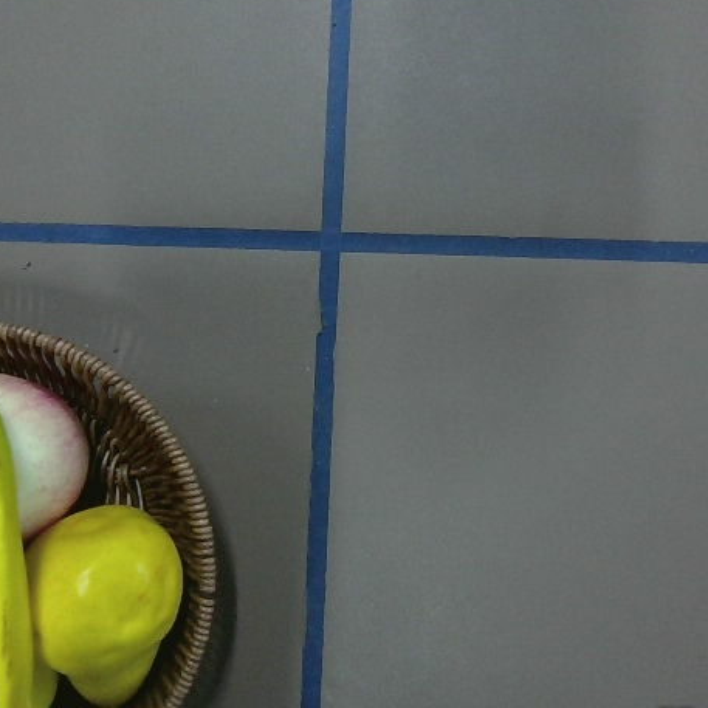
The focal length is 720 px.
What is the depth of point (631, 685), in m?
0.354
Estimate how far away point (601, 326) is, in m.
0.352
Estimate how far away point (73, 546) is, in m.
0.301
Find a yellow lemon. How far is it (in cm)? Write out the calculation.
Position in the image: (101, 591)
Opposite edges: (31, 613), (182, 600)
Size in pixels = √((182 − 31)² + (613 − 600)²) = 152 px
True size ≈ 6.1 cm
Distance from the camera = focal length × true size ÷ size in pixels = 720 × 6.1 ÷ 152 = 28.9 cm
